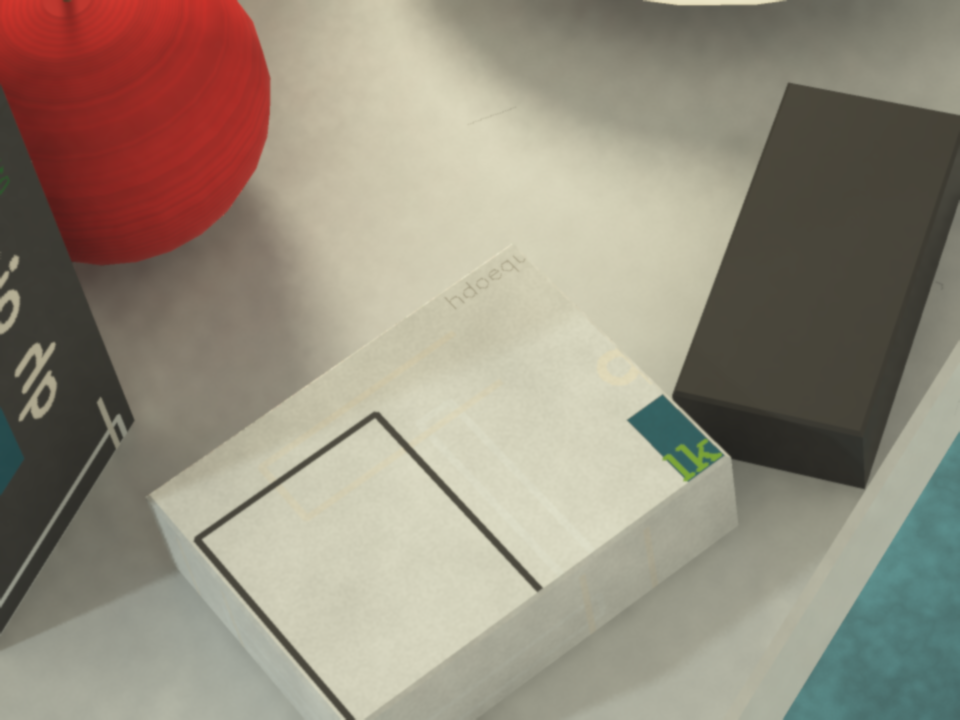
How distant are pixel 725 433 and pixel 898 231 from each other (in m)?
0.06

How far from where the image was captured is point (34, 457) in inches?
24.05

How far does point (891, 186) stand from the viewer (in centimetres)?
63.1

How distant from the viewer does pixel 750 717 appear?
60.0 centimetres

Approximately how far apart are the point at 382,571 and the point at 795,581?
8.3 centimetres

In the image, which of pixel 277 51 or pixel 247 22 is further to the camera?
pixel 277 51

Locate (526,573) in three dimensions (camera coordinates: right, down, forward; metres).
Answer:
(0.009, 0.040, 0.583)

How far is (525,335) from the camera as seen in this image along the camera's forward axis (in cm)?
61.4

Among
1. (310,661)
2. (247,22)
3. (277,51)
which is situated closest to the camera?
(310,661)

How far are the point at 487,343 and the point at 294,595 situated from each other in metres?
0.07

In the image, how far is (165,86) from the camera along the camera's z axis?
62.5 centimetres

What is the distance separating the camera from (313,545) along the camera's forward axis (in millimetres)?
593

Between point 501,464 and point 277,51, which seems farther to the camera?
point 277,51

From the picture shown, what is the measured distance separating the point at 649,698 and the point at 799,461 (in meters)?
0.06

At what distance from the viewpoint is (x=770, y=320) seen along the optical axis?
24.26 inches

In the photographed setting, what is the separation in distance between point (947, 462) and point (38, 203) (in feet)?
3.02

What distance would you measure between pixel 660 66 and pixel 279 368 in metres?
0.11

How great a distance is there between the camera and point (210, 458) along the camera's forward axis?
607 mm

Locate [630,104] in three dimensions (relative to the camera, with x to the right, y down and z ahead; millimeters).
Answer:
(33, -56, 678)

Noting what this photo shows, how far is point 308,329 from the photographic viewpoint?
655 mm

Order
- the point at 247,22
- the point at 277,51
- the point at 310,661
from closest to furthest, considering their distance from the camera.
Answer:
the point at 310,661
the point at 247,22
the point at 277,51

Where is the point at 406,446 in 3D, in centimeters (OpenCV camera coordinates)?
(-1.4, 1.7, 60.3)
